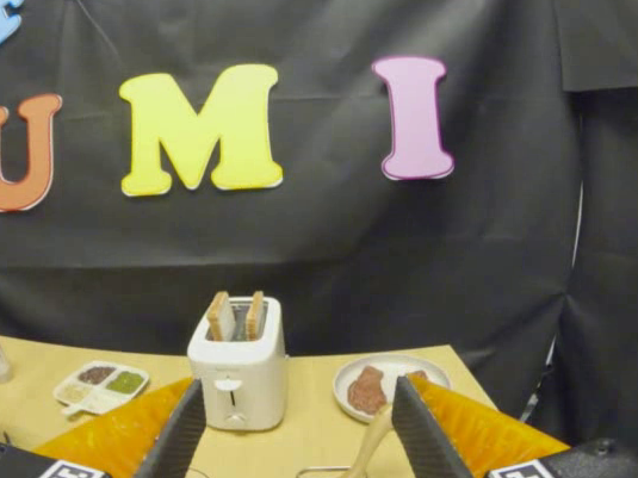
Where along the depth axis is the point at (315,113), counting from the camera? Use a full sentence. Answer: The estimated depth of the point at (315,113) from the camera is 80.1 cm.
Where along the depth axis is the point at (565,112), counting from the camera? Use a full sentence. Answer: The estimated depth of the point at (565,112) from the camera is 80.6 cm.
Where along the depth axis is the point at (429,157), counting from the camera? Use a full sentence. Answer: The estimated depth of the point at (429,157) from the camera is 83.1 cm.
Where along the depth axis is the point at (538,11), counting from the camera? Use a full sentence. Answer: The estimated depth of the point at (538,11) from the camera is 75.0 cm.
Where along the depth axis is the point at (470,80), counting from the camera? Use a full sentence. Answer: The estimated depth of the point at (470,80) from the camera is 79.5 cm.
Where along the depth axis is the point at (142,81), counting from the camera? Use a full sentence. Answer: The estimated depth of the point at (142,81) from the camera is 73.1 cm.
